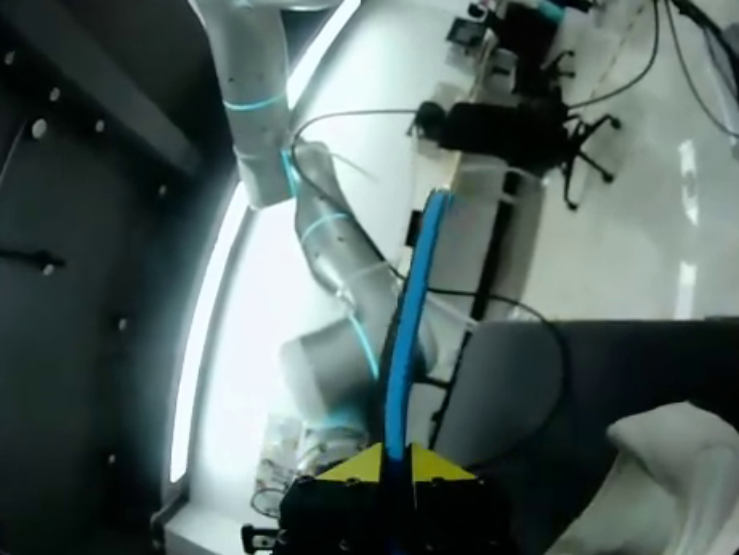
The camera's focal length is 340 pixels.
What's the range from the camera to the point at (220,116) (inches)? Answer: 116.9 in
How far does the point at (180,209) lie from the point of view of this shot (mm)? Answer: 2916 mm
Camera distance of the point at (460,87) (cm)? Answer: 326.1 cm
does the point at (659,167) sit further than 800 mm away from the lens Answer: Yep
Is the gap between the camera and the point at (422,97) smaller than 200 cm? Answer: Nope
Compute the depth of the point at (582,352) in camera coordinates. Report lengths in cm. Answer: 32.4 cm
